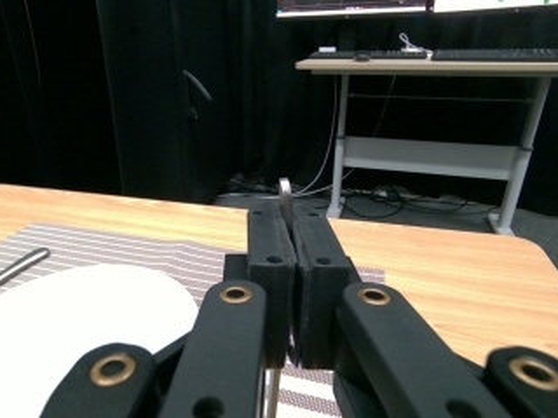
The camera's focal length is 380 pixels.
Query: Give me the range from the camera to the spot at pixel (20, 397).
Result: The spot at pixel (20, 397) sits about 9.6 inches away.
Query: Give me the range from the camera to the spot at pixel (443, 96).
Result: The spot at pixel (443, 96) sits about 68.4 inches away.
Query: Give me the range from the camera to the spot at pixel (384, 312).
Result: The spot at pixel (384, 312) sits about 2.6 inches away.
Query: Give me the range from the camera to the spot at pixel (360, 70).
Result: The spot at pixel (360, 70) sits about 50.1 inches away.
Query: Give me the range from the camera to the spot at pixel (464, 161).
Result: The spot at pixel (464, 161) sits about 64.9 inches away.
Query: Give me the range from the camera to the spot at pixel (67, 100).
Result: The spot at pixel (67, 100) sits about 52.7 inches away.
